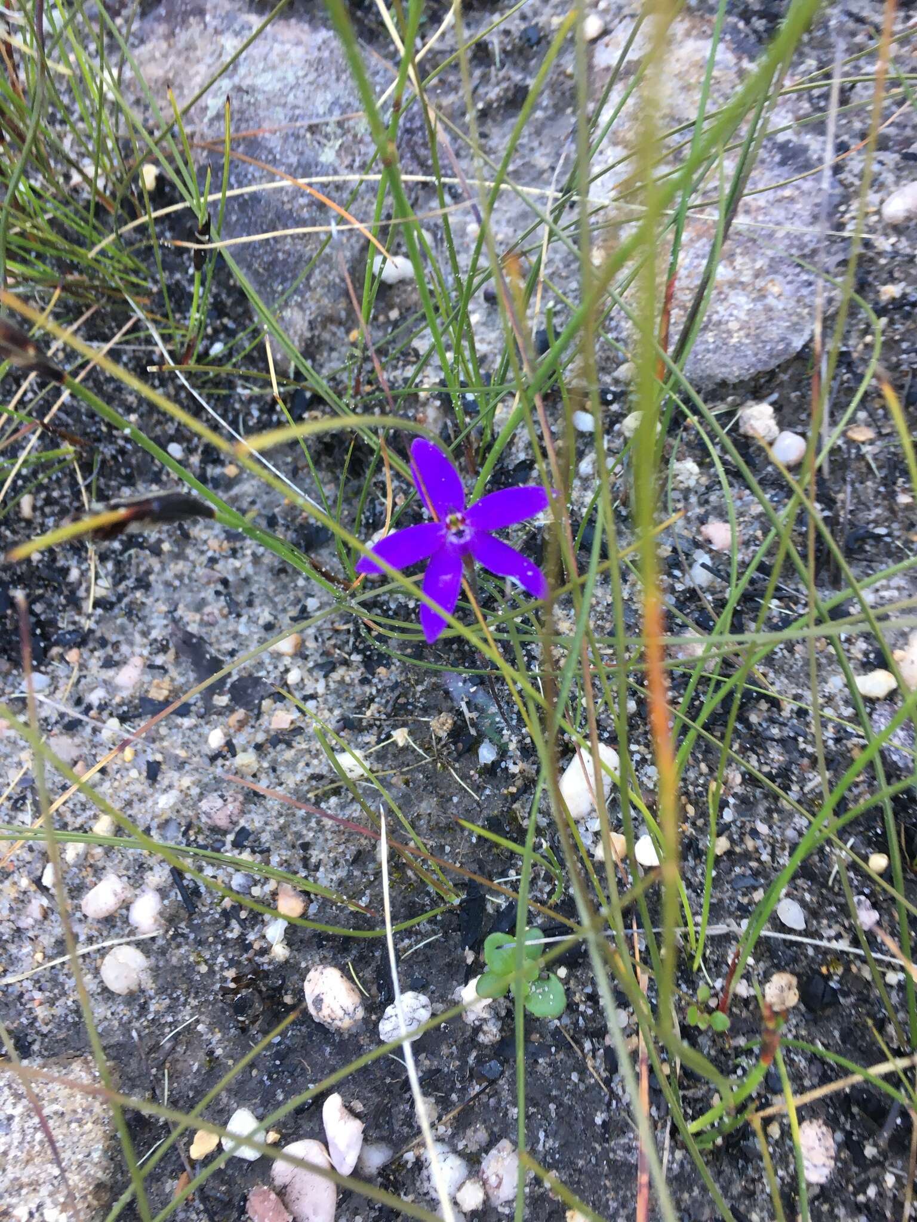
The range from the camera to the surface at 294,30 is 17.0 cm.
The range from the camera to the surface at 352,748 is 13.5 cm.
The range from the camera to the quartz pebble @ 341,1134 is 11.4 cm.
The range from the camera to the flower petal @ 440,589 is 11.7 cm.
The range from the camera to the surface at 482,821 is 12.9 cm.
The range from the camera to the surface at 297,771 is 13.7 cm.
